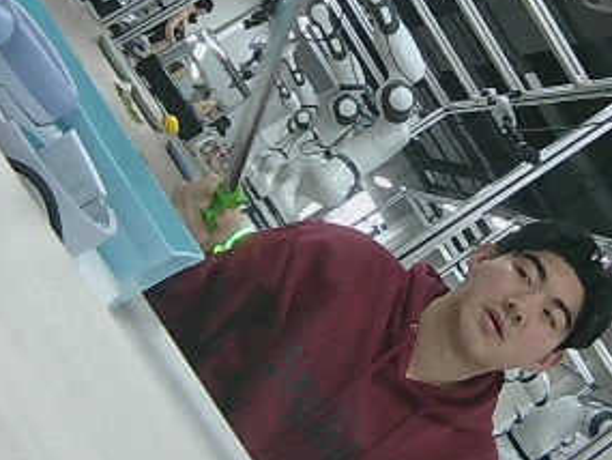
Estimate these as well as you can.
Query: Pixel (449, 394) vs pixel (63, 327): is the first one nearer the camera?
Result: No.
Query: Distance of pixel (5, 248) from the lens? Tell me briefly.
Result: Roughly 16 in.
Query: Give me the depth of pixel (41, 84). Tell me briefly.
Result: Depth: 25 in.
